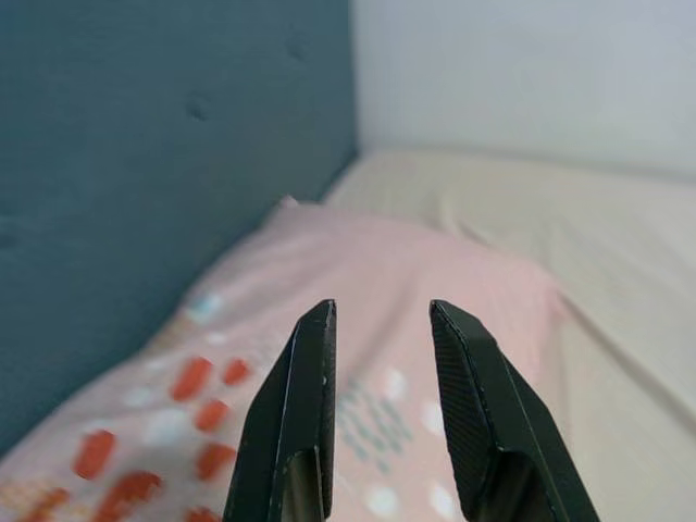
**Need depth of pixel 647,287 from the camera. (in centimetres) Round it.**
Depth: 55 centimetres.

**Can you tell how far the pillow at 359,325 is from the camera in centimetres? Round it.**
36 centimetres, roughly.

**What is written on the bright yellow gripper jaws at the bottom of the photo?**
The gripper jaws are black rather than yellow, and no writing is visible on them.

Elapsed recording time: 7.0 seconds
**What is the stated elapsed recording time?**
7.0 seconds

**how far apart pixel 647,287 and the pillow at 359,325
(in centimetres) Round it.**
roughly 42 centimetres

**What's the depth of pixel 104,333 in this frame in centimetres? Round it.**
37 centimetres.

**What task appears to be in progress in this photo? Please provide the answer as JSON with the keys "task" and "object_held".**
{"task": "unclear; the open gripper is facing a pink patterned fabric item, possibly to grasp it", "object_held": null}

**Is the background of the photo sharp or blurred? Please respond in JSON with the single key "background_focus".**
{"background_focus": "blurred"}

